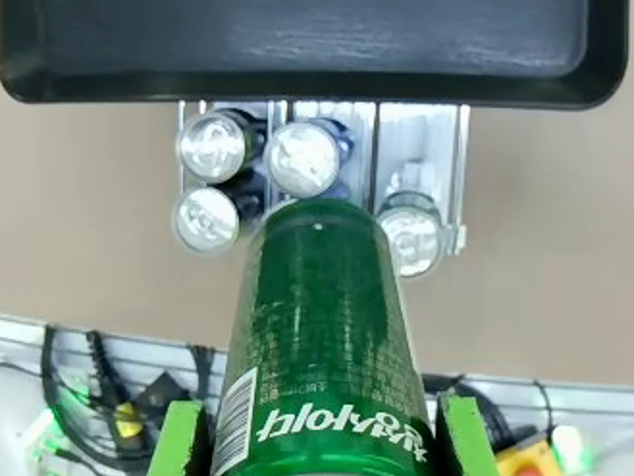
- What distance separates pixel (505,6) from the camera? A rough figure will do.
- 38 cm
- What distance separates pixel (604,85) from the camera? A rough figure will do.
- 37 cm
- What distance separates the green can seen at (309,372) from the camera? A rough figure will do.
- 13 cm
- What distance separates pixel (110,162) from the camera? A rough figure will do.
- 65 cm
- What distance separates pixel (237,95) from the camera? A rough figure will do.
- 42 cm
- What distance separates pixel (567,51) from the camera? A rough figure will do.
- 38 cm
